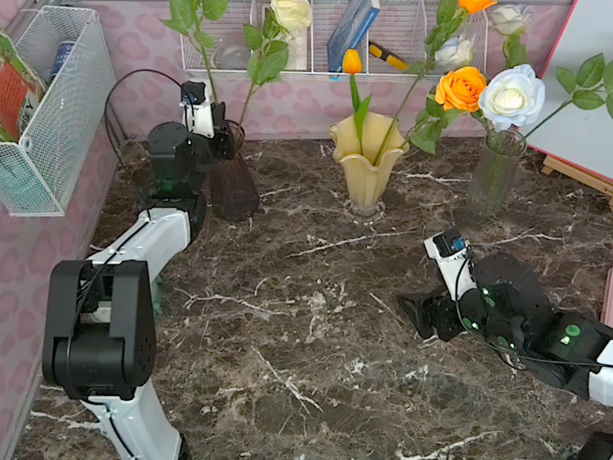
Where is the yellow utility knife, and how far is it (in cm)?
(380, 50), 99.9 cm
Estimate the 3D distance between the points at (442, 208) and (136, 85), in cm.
74.6
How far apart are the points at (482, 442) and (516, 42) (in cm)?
68.1
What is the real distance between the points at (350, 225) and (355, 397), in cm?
35.0
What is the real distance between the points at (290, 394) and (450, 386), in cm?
27.0
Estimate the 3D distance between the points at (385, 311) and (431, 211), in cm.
25.8
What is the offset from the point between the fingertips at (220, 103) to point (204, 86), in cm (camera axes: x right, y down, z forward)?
0.2, -0.8, -12.0
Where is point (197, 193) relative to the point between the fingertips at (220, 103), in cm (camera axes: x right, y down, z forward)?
0.0, 15.7, -15.4
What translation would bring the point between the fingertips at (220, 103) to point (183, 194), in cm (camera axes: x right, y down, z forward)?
-2.1, 15.8, -15.1
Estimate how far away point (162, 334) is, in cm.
91.8
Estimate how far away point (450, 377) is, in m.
0.868
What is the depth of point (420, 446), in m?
0.800
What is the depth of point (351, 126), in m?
0.956
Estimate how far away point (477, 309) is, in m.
0.666
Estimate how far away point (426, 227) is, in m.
1.073
